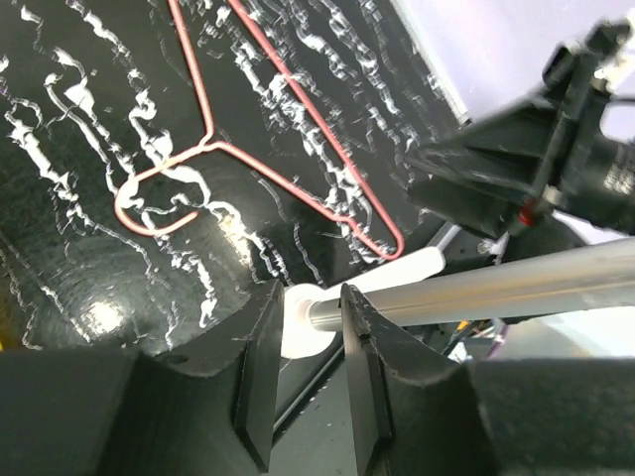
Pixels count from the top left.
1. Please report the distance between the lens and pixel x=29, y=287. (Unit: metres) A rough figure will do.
Its depth is about 0.23 m.
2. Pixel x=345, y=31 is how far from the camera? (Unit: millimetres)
Around 451 mm.
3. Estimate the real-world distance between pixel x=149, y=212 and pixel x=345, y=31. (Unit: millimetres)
It's about 322 mm.
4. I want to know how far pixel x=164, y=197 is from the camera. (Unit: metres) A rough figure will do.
I'd estimate 0.29 m.
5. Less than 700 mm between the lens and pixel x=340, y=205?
yes
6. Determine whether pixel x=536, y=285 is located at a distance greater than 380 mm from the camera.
no
